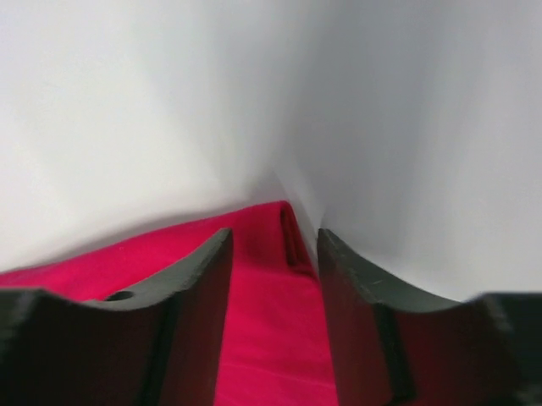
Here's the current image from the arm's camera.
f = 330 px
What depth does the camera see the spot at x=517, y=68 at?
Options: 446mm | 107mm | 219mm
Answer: 107mm
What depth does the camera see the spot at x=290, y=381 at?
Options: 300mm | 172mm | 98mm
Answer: 172mm
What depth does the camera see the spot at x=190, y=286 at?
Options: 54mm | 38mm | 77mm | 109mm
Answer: 77mm
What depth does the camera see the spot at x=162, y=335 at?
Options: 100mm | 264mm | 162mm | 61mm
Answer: 61mm
